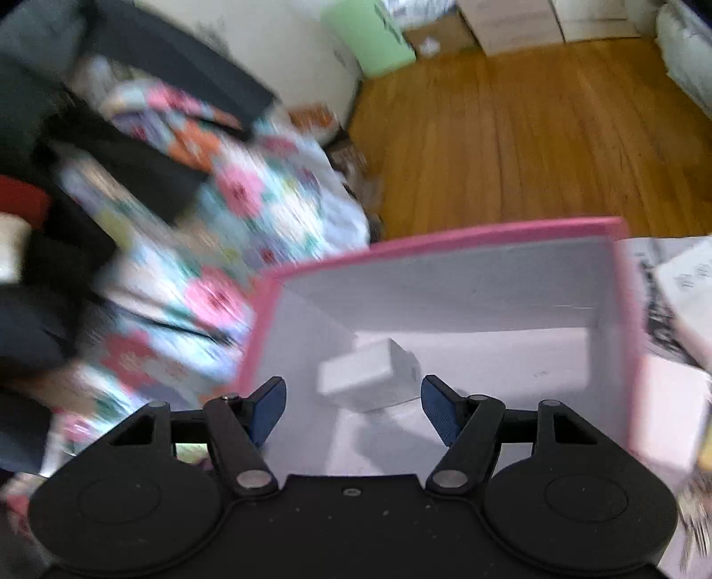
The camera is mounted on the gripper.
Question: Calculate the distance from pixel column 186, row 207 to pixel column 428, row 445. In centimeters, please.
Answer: roughly 80.5 cm

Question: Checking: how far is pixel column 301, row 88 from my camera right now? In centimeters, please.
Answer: Roughly 145.4 cm from the viewpoint.

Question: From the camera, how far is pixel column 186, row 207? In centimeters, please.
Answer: The depth is 74.8 cm.

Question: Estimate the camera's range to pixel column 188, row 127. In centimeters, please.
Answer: Around 71.9 cm.

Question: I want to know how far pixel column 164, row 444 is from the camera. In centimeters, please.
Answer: 6.5 cm, roughly.

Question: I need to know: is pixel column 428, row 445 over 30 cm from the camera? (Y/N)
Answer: N

